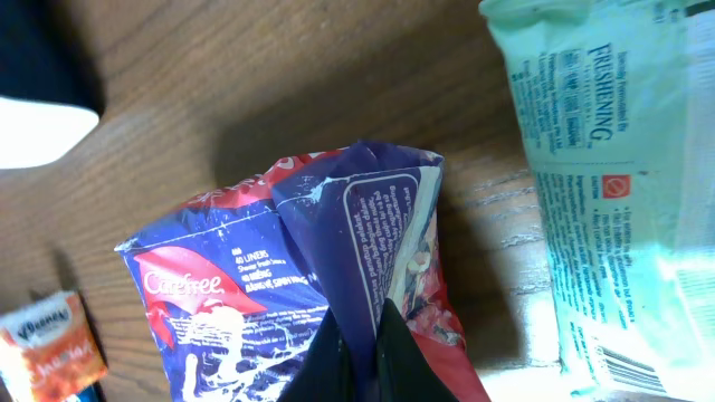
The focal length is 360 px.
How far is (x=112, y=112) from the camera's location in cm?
20.1

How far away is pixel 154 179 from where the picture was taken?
7.87 inches

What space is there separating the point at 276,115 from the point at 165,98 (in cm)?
6.8

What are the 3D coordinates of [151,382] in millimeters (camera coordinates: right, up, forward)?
(-151, -136, 267)

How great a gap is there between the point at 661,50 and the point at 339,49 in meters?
0.095

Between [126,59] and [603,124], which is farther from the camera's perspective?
[126,59]

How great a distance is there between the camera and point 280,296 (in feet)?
0.331

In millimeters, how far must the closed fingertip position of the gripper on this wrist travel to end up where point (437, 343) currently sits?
26

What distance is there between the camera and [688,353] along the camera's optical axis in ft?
0.272

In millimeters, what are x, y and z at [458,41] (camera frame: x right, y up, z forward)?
(33, 50, 115)

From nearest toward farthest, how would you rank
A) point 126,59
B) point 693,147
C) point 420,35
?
point 693,147 → point 420,35 → point 126,59

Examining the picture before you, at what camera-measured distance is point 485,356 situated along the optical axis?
142 mm

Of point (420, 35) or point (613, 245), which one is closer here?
point (613, 245)

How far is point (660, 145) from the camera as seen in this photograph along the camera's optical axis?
75 mm

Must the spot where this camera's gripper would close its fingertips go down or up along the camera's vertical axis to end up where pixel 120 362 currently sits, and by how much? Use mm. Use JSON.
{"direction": "down", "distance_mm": 92}

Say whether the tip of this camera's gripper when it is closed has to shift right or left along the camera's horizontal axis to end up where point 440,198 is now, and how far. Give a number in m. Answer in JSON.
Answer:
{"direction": "right", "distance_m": 0.032}

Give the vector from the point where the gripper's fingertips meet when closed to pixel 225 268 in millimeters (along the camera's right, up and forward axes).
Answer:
(-37, 15, 11)

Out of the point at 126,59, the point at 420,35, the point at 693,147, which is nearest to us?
the point at 693,147

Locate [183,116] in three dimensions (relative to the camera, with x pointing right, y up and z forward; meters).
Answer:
(-0.084, 0.041, 0.178)

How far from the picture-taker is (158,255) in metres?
0.116

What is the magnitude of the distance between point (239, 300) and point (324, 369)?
0.055m

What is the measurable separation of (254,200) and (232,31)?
93 mm

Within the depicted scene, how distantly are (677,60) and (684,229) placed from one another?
0.115 ft

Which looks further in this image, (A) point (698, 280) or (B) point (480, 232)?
(B) point (480, 232)

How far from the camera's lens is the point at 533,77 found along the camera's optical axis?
88 mm

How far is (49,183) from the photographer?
9.98 inches
